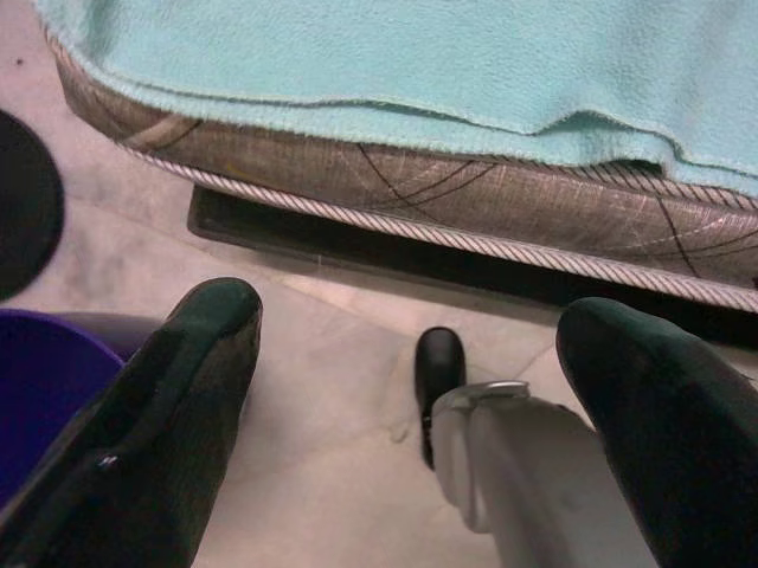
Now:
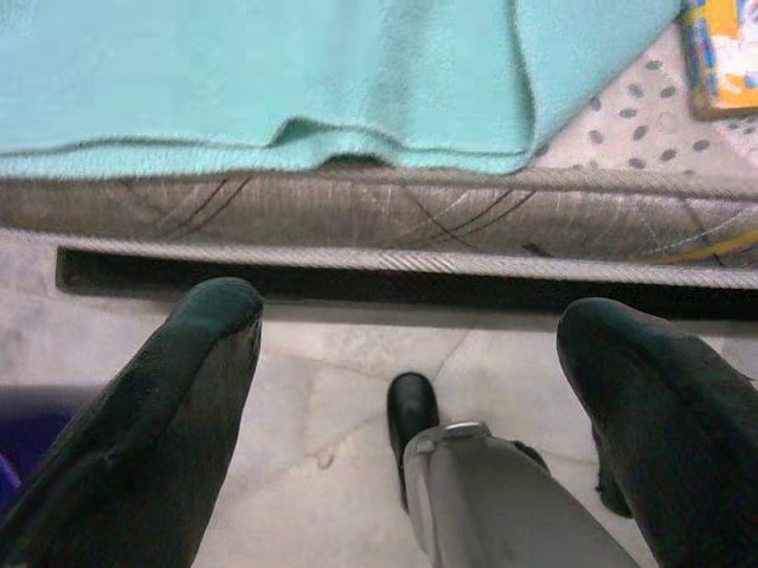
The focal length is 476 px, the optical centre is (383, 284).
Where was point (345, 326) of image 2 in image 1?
[440, 306]
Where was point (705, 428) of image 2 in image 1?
on the gripper
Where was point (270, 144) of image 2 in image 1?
[535, 133]
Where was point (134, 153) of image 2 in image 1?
[389, 119]
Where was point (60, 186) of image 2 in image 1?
[295, 141]
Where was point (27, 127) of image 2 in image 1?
[284, 75]
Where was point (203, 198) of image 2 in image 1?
[440, 176]
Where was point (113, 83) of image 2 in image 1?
[380, 41]
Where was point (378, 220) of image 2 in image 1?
[616, 229]
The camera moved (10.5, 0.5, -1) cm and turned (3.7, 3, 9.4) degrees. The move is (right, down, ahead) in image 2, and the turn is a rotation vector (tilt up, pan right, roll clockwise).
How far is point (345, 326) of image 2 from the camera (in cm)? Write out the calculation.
In image 1: (440, 306)
Lens distortion: small
With the camera's turn undone = (440, 306) rotated by (-3.7, -3, -9.4) degrees = (420, 329)
Shift in x = 420 - 345 = 75 px
Pixels from centre = 420 - 383 = 37 px
Depth = (focal length * move right - pixels from centre * move ahead) / shift = (476 * 10.5 - 37 * (-1)) / 75 = (4998 - (-37)) / 75 = 5035 / 75 = 67.1 cm
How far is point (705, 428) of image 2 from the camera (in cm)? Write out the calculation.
In image 1: it moves with the camera, so can't triangulate
Estimated depth: about 6.2 cm
